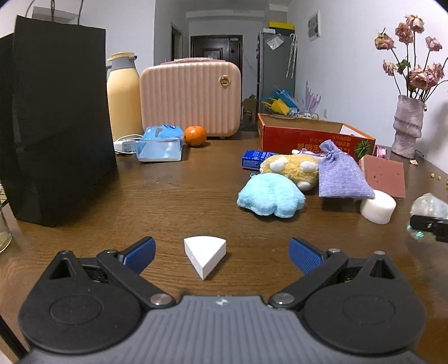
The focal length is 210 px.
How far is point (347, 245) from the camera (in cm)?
21.9
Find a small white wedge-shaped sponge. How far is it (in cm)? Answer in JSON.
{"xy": [205, 251], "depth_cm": 19.4}
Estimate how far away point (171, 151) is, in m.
0.446
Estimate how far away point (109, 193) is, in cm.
33.0
